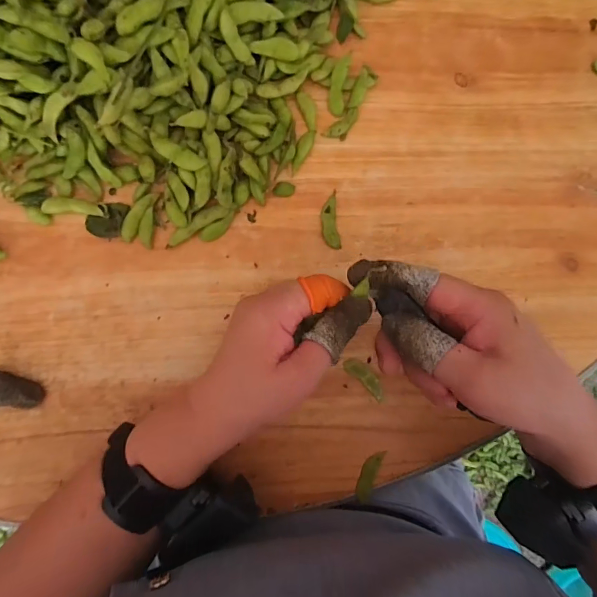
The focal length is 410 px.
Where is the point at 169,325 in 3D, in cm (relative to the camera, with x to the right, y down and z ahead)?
(-9.8, 2.1, 31.1)

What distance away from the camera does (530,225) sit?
1.117 ft

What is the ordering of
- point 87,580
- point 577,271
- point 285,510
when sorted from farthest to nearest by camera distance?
point 577,271, point 285,510, point 87,580

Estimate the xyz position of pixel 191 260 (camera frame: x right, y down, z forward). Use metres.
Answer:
(-0.082, -0.029, 0.315)

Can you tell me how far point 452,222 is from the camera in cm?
33.3

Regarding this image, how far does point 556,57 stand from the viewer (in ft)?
1.15

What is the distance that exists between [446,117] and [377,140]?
63 mm

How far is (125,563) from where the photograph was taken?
0.24 m

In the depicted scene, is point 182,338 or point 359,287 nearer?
point 359,287

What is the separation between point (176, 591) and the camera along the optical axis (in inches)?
8.06

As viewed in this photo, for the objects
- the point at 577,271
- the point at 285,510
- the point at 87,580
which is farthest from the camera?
the point at 577,271

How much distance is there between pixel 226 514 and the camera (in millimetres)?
249

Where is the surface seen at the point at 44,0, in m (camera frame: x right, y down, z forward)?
(-0.147, -0.172, 0.247)

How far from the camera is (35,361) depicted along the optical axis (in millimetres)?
301

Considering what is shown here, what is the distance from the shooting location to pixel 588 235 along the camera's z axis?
34.3 centimetres

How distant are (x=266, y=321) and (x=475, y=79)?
0.922 feet

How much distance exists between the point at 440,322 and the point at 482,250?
0.386ft

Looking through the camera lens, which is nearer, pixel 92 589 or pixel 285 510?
pixel 92 589

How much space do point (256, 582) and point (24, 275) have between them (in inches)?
10.45

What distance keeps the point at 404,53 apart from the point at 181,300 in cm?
26.9

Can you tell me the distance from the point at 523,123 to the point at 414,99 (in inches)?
3.80

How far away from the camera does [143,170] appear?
0.998 feet
